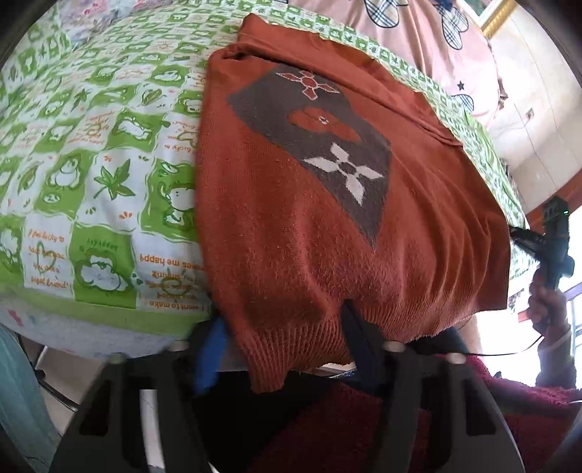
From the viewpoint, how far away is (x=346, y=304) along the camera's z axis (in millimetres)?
104

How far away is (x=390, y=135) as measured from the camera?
0.220 m

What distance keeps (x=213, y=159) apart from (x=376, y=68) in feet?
1.529

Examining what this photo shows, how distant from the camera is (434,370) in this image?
6.0 centimetres

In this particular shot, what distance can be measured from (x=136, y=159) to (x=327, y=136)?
141 mm

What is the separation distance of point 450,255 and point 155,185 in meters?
0.239

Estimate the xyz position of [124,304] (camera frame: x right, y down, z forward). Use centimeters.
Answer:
(-8.9, 3.3, 9.7)

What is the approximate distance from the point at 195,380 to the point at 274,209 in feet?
0.301

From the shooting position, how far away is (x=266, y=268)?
0.357ft

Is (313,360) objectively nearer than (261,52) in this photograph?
Yes

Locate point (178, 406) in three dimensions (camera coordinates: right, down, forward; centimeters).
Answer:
(-3.1, 4.6, 4.6)

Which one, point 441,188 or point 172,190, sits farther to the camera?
point 441,188

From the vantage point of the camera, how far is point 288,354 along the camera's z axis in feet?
0.375

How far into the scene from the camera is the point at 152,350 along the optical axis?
0.107 meters

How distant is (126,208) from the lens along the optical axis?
0.095 meters

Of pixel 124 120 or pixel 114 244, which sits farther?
pixel 124 120

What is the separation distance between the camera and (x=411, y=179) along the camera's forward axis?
0.184 m

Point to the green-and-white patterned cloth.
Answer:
(91,163)

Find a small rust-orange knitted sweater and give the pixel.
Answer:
[320, 225]
